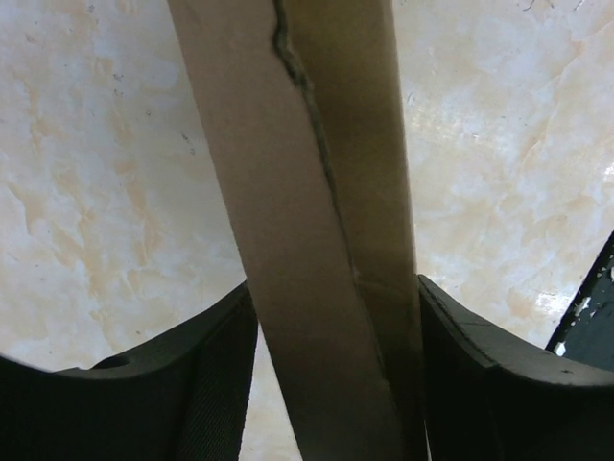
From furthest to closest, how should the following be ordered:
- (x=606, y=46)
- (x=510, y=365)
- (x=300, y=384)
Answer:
(x=606, y=46)
(x=300, y=384)
(x=510, y=365)

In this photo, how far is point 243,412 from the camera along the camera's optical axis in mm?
121

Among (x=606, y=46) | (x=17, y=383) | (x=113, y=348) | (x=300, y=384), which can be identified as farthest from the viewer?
(x=113, y=348)

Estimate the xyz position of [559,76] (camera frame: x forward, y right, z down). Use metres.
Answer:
(0.184, 0.118, -0.072)

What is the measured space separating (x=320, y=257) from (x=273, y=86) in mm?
34

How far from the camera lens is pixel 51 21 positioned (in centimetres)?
18.7

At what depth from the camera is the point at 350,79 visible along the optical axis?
7.2 centimetres

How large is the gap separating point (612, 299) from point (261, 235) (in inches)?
9.46

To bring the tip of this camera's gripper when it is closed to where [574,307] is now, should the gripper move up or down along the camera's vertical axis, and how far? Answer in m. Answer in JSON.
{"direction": "down", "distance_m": 0.027}

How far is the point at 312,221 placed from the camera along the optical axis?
83mm

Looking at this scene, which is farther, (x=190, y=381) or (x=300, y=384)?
(x=300, y=384)

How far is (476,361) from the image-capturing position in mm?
76

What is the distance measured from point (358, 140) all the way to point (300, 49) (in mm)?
19

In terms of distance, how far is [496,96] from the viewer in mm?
190

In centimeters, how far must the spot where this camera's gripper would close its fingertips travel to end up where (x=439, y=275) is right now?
10.3

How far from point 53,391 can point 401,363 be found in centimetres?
7.3

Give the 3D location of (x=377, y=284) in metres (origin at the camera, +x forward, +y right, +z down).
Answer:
(0.088, 0.015, 0.012)

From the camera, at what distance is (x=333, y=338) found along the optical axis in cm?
9.4

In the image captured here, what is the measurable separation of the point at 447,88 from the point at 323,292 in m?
0.14

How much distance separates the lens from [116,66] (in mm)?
193

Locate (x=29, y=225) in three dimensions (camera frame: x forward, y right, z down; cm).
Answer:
(22.7, -14.6, -0.3)

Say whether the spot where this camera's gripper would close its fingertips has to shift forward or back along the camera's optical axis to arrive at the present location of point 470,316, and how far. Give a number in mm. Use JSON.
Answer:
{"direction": "back", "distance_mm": 44}

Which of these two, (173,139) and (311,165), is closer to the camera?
(311,165)

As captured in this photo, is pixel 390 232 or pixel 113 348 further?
pixel 113 348

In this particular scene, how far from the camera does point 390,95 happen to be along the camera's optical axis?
2.92 inches

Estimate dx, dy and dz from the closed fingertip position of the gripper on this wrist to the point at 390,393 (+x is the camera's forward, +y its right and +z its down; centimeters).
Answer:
(-5.0, 0.9, 2.0)

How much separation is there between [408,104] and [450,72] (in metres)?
0.02
